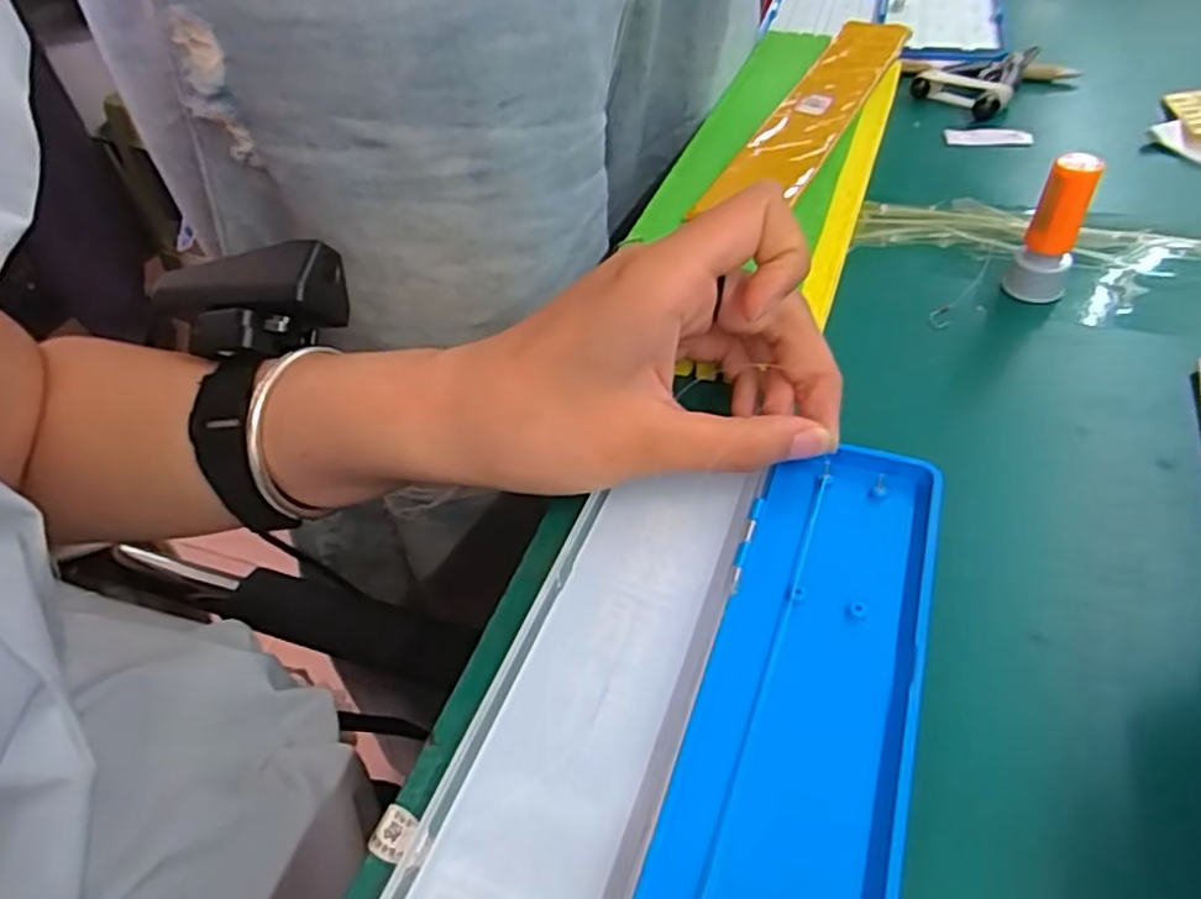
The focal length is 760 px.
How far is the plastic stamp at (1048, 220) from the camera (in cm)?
32.0
